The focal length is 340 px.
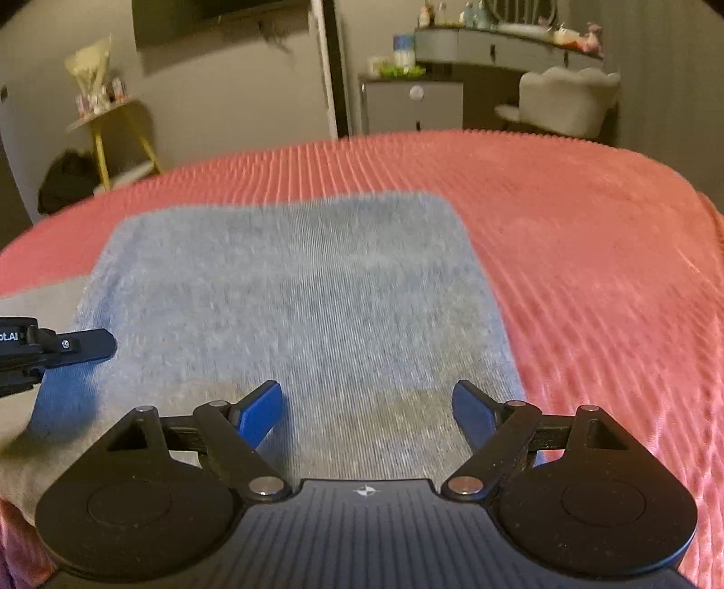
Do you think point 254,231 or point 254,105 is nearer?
point 254,231

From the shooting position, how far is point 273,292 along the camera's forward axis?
0.193 meters

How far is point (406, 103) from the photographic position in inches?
45.95

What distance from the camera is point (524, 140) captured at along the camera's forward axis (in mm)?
471

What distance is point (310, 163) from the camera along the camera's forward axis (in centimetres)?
41.5

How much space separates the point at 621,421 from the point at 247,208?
0.909ft

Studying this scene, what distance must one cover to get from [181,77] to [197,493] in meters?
2.004

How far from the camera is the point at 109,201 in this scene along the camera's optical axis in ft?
1.476

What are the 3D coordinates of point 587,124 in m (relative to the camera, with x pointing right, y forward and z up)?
(0.867, 0.991, 0.733)

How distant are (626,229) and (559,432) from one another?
1.056ft

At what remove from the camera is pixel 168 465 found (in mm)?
56

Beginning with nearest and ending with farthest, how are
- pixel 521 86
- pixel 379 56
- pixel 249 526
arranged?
pixel 249 526
pixel 521 86
pixel 379 56

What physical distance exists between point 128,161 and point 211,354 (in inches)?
80.74

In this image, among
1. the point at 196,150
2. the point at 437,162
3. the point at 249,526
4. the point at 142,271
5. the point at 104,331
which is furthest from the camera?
the point at 196,150

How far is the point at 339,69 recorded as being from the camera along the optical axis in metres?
1.193

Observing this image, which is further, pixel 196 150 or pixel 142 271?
pixel 196 150

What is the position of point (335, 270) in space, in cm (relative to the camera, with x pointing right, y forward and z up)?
(-2.0, 20.2, 2.3)

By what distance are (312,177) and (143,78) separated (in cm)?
180.3

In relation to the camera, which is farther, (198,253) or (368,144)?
(368,144)

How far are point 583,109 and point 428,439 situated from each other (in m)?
1.394

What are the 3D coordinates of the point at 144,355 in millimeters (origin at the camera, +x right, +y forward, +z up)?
(-131, 166, -27)

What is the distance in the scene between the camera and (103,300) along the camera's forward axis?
17.4 cm

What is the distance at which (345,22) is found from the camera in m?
1.166
